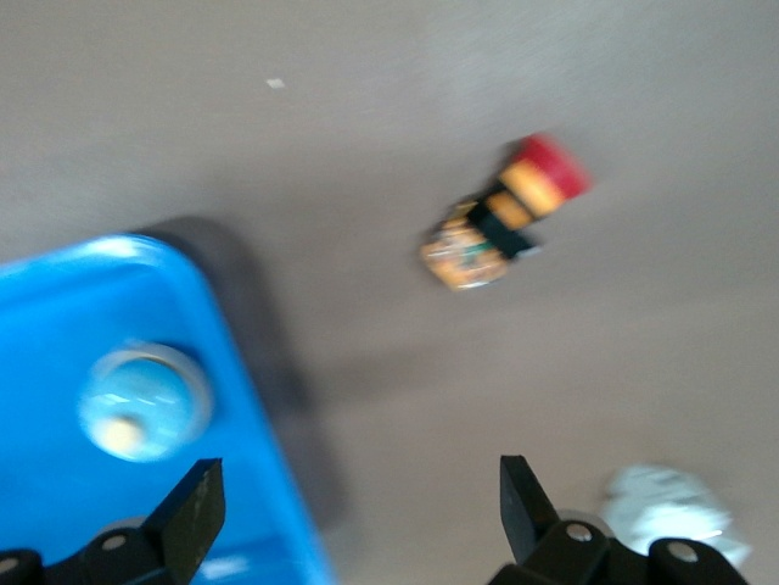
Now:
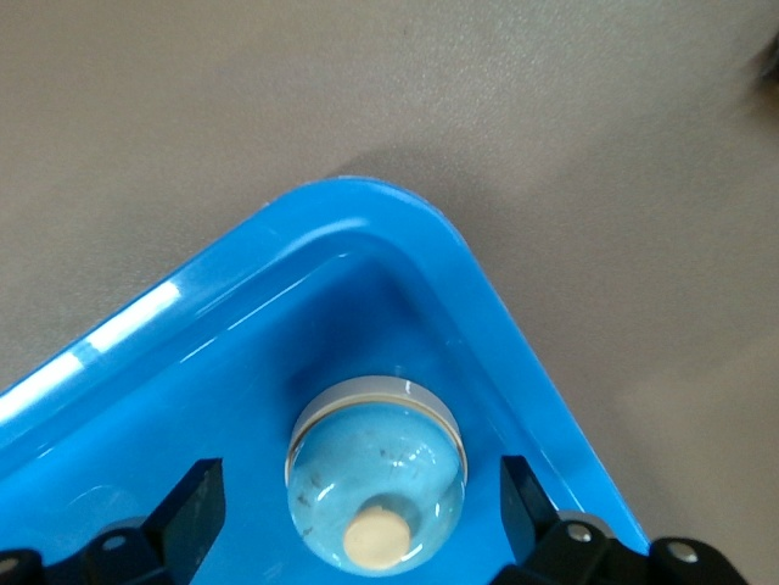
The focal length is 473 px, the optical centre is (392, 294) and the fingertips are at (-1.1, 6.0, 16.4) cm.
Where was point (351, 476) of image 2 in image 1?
[122, 399]
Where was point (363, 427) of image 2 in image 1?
[139, 375]
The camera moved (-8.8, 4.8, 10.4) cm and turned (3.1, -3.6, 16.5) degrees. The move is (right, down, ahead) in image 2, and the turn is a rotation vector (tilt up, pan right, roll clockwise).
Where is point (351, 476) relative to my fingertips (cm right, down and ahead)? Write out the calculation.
Same point in image 1: (122, 399)
Lens distortion: small
Corrected for the turn = (122, 399) rotated by (-3.1, 3.6, -16.5) degrees = (199, 490)
Shift in x = 199 - 351 = -152 px
Pixels from centre = 199 - 392 = -193 px
Depth = (focal length × move right - pixels from centre × move ahead) / shift = (473 × (-8.8) - (-193) × 10.4) / (-152) = (-4162.4 - (-2007.2)) / (-152) = -2155.2 / (-152) = 14.2 cm
Right of the camera = (x - centre x) × depth / focal length = (351 - 392) × 14.2 / 473 = -1.2 cm
Down from the camera = (y - centre y) × depth / focal length = (476 - 294) × 14.2 / 473 = 5.5 cm
From the fingertips = (right, down, depth) - fingertips = (-1.2, 5.5, 14.2) - (-1.1, 6.0, 16.4) = (-0.1, -0.5, -2.2) cm
Between the fingers? yes
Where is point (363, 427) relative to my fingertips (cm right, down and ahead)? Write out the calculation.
Same point in image 1: (139, 375)
Lens distortion: small
Corrected for the turn = (139, 375) rotated by (-3.1, 3.6, -16.5) degrees = (208, 462)
Shift in x = 208 - 363 = -155 px
Pixels from centre = 208 - 392 = -184 px
Depth = (focal length × move right - pixels from centre × move ahead) / shift = (473 × (-8.8) - (-184) × 10.4) / (-155) = (-4162.4 - (-1913.6)) / (-155) = -2248.8 / (-155) = 14.5 cm
Right of the camera = (x - centre x) × depth / focal length = (363 - 392) × 14.5 / 473 = -0.9 cm
Down from the camera = (y - centre y) × depth / focal length = (427 - 294) × 14.5 / 473 = 4.1 cm
From the fingertips = (right, down, depth) - fingertips = (-0.9, 4.1, 14.5) - (-1.1, 6.0, 16.4) = (0.2, -1.9, -1.9) cm
Between the fingers? no
